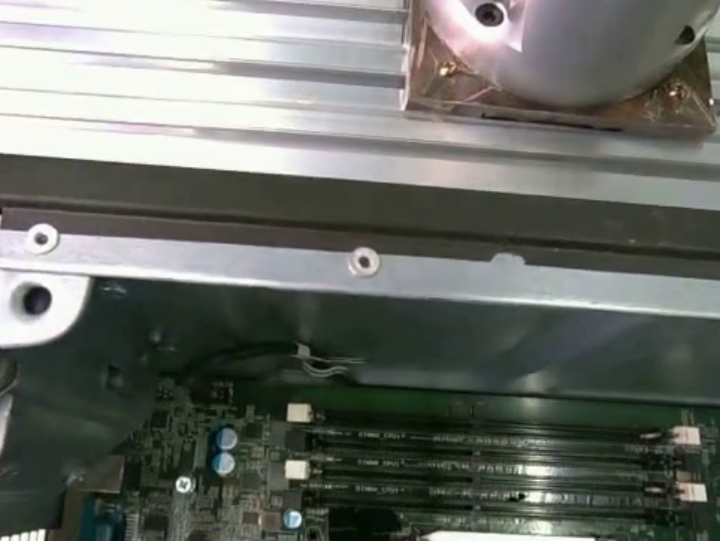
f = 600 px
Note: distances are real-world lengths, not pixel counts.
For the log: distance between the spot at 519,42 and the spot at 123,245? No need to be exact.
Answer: 247 millimeters
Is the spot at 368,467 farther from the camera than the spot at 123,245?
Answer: Yes
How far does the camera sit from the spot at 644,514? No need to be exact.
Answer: 230 millimeters
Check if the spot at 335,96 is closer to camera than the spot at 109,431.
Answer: No
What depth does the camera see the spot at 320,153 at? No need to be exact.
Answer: 288 millimeters
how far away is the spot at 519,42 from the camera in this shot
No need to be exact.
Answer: 286 millimeters
